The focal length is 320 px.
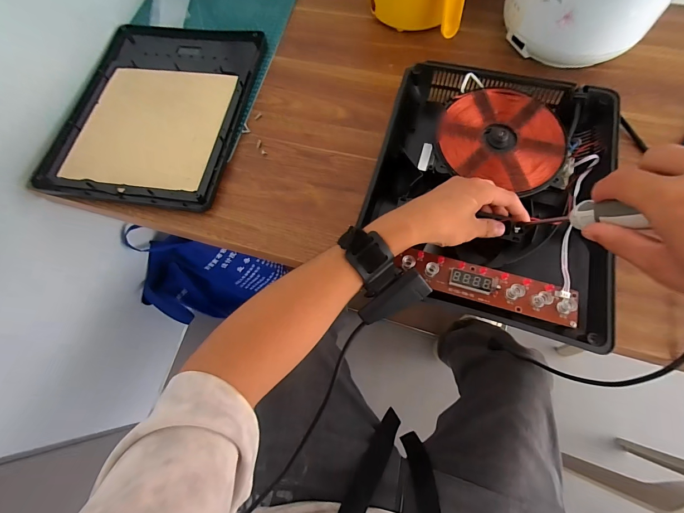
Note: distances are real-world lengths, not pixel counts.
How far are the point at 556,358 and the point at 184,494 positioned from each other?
3.729 feet

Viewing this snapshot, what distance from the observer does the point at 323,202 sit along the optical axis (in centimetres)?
44.3

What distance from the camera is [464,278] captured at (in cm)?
33.3

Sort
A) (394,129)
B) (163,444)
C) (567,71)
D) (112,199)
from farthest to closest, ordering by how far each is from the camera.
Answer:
(567,71), (112,199), (394,129), (163,444)

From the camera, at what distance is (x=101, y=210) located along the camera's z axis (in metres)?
0.46

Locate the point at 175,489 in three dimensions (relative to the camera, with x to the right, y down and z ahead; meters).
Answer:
(-0.103, 0.143, 0.198)

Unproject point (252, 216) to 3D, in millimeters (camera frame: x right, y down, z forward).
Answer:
(-122, -54, 437)

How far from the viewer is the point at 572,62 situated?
0.48 metres

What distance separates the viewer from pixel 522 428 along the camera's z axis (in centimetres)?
48.5

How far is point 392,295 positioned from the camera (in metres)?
0.30

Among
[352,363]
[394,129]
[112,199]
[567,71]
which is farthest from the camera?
[352,363]

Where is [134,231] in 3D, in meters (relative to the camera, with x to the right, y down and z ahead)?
(-0.485, -0.059, 0.752)

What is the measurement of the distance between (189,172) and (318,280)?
0.30 metres

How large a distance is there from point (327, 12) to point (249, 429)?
2.203 feet

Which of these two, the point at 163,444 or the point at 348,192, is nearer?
the point at 163,444

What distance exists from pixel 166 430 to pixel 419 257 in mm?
269

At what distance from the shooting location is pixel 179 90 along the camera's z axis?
510 millimetres

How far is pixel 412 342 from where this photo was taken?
1.05 m

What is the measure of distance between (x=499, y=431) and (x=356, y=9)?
75.7 centimetres

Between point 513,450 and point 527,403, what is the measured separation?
0.242 feet

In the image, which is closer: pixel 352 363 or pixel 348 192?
pixel 348 192

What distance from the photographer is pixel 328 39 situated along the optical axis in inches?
21.92

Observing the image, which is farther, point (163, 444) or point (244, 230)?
point (244, 230)
